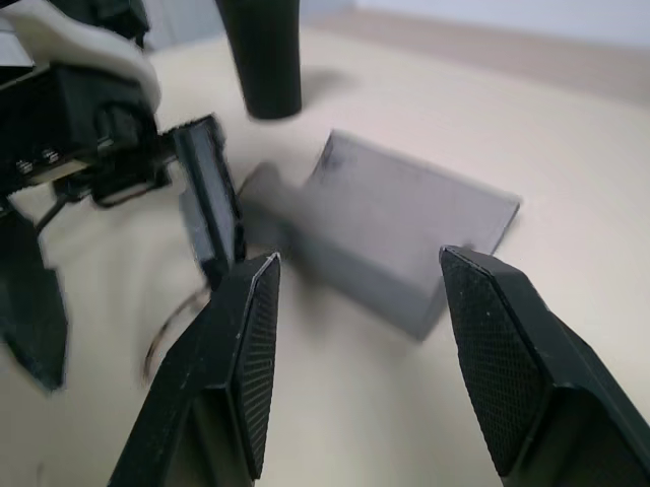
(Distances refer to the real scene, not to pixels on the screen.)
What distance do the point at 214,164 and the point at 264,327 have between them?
0.11 meters

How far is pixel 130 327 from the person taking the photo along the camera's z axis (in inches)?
8.37

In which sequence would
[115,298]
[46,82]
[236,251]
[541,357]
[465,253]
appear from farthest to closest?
[115,298] > [236,251] > [46,82] > [465,253] > [541,357]

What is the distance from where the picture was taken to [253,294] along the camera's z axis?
0.07 meters

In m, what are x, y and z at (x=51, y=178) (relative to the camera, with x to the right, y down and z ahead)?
(-0.090, -0.022, 0.135)

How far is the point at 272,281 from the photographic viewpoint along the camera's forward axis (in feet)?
0.29

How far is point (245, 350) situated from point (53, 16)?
11.6cm

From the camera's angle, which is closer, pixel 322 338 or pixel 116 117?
pixel 116 117

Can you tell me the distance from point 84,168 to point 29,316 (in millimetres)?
56

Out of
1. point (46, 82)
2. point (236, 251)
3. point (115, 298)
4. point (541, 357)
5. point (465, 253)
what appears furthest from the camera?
point (115, 298)

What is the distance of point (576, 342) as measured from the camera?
0.207ft

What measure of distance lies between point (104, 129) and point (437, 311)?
0.526ft

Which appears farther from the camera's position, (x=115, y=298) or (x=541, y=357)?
(x=115, y=298)

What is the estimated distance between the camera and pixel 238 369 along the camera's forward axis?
0.203 ft

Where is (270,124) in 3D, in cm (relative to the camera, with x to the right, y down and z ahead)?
(-4.9, -11.8, 40.1)

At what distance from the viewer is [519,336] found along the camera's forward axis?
0.06 m

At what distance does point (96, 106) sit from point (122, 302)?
0.13 metres

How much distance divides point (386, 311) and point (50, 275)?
14.5 cm

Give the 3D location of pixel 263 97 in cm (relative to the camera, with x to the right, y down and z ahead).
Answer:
(-5.6, -14.4, 40.0)

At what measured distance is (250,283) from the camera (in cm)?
7.6

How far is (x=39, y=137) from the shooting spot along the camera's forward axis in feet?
0.41

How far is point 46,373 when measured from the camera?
0.431 ft
